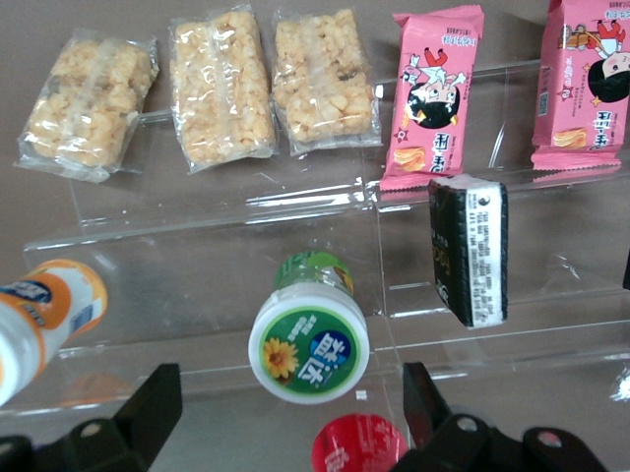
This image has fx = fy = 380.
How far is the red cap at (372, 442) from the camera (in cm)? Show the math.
Actual size ~ 4.7 cm
Edge pixels: (314, 442), (406, 442)
Size in the image = 406 - 314 = 92 px
Distance = focal length * actual size / size in the image = 380 * 4.7 / 92 = 19.4 cm
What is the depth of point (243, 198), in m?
0.32
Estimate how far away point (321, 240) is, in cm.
32.8
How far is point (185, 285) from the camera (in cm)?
33.8
